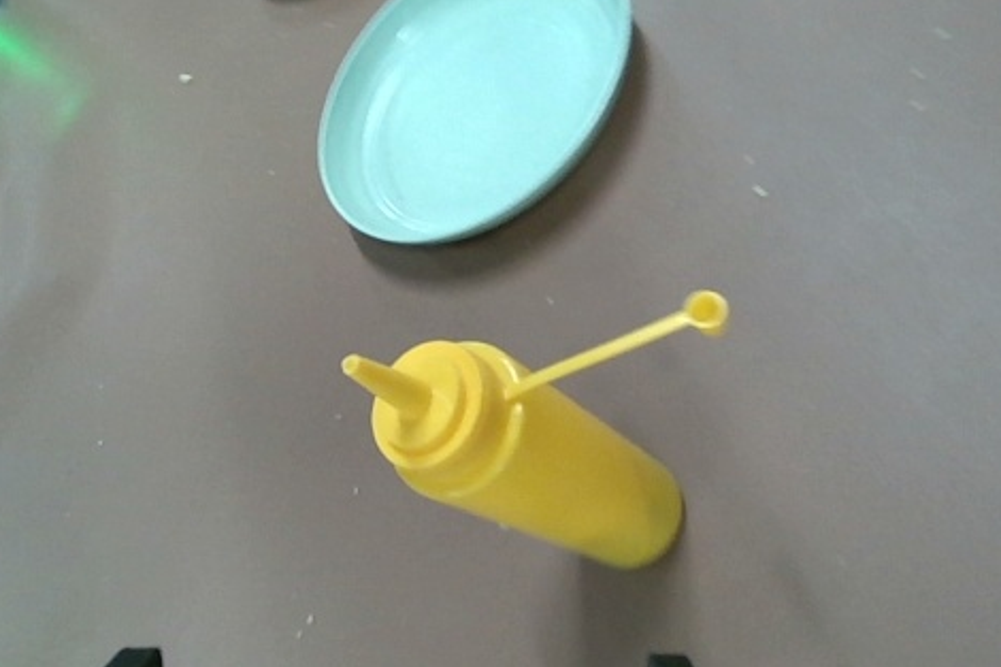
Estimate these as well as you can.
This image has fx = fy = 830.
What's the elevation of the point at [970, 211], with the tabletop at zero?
0.000 m

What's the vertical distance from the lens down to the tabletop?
0.323 m

